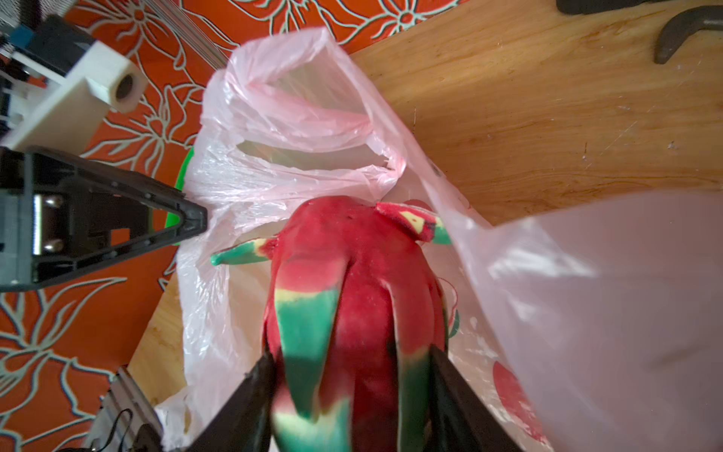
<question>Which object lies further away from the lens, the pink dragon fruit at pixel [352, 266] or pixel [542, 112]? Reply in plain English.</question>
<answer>In terms of distance to the camera, between the pink dragon fruit at pixel [352, 266] and pixel [542, 112] the larger belongs to pixel [542, 112].</answer>
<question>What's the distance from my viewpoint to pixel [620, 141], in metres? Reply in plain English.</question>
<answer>Pixel [620, 141] sits 0.219 metres from the camera.</answer>
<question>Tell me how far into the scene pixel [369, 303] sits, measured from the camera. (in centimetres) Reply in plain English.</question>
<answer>In this image, the depth of pixel [369, 303] is roughly 7.6 centimetres.</answer>
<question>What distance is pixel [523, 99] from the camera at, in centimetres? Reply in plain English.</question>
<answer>Measured from the camera, pixel [523, 99] is 28.4 centimetres away.</answer>
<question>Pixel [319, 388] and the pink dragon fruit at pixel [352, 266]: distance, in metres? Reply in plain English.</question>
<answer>From pixel [319, 388] to the pink dragon fruit at pixel [352, 266] it is 0.034 metres.</answer>
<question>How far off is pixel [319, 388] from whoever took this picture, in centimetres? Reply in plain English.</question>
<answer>In camera coordinates, pixel [319, 388] has a depth of 6.9 centimetres.</answer>
